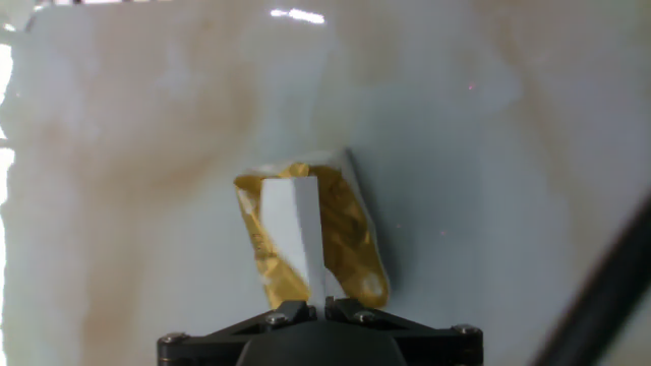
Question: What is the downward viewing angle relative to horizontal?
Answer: 86 deg

